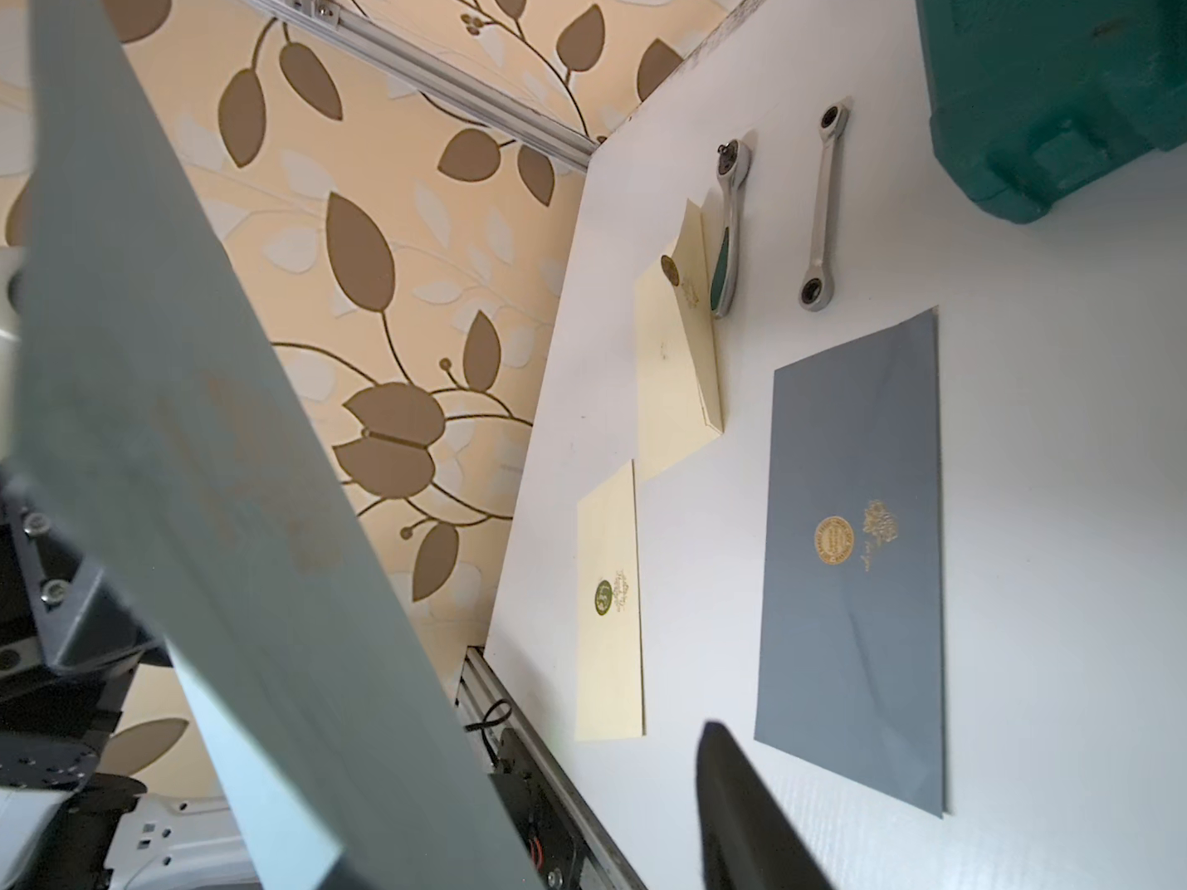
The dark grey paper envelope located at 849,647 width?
4.0 inches
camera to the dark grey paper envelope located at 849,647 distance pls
11.4 inches
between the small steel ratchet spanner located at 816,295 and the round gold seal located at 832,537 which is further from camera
the small steel ratchet spanner
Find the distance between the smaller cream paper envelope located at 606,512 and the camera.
22.0 inches
